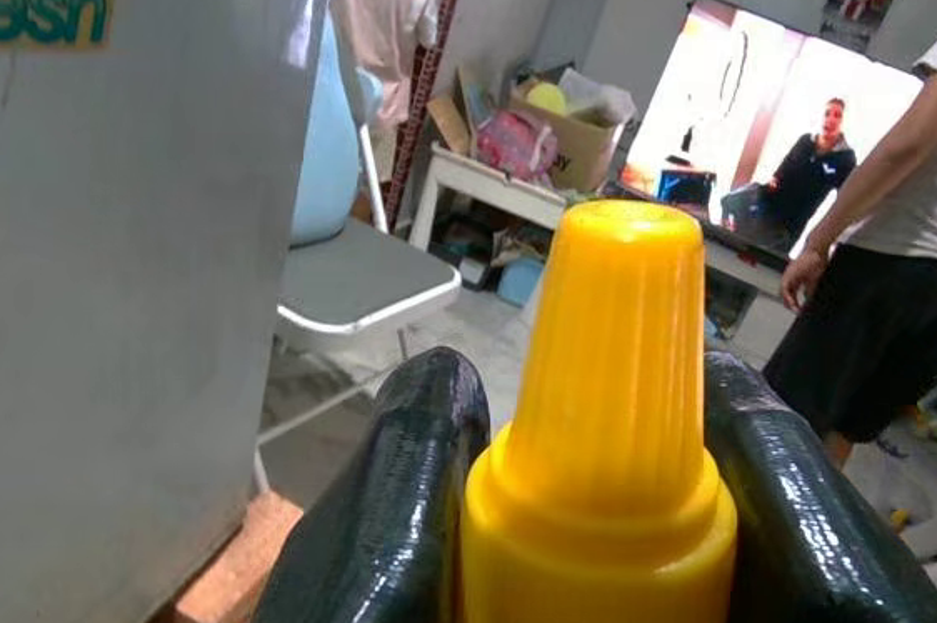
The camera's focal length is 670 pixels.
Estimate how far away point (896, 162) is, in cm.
104.9
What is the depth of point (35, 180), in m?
0.360
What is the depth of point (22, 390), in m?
0.412
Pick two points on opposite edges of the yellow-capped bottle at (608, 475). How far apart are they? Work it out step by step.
Physical size ≈ 2.6 cm
Edge pixels: (470, 470), (725, 481)
Size in the image = √((725 − 470)² + (481 − 470)²) = 255 px
